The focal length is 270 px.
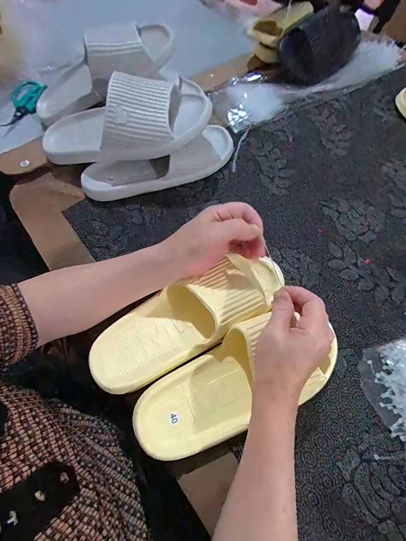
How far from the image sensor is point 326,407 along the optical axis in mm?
330

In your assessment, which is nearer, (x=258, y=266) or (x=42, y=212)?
(x=258, y=266)

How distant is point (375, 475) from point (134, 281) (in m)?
0.357

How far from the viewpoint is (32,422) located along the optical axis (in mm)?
259

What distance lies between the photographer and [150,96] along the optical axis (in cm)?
38.2

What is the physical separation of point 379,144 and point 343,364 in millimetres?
442

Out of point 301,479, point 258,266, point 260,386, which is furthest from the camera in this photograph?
point 258,266

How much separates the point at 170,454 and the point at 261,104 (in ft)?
2.017

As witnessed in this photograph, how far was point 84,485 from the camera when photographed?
255 millimetres

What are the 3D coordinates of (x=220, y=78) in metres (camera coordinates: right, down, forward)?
(0.040, -0.431, 0.613)

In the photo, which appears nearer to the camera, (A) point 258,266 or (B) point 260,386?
(B) point 260,386

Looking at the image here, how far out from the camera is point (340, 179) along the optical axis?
496 millimetres

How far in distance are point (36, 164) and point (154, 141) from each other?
23.6 centimetres

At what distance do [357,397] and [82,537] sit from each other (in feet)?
1.059

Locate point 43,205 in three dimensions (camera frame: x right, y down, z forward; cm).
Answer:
(-27.9, -11.3, 47.2)

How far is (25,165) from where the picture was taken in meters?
0.474

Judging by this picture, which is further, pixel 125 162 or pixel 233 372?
pixel 125 162

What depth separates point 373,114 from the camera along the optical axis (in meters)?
0.572

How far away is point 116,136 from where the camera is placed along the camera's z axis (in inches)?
15.82

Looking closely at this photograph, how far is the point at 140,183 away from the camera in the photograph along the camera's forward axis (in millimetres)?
448

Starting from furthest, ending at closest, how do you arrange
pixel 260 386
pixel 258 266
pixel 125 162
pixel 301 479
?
1. pixel 125 162
2. pixel 258 266
3. pixel 301 479
4. pixel 260 386

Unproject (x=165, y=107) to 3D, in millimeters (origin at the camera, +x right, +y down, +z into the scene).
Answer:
(-53, -230, 383)

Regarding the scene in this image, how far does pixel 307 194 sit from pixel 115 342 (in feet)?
1.298
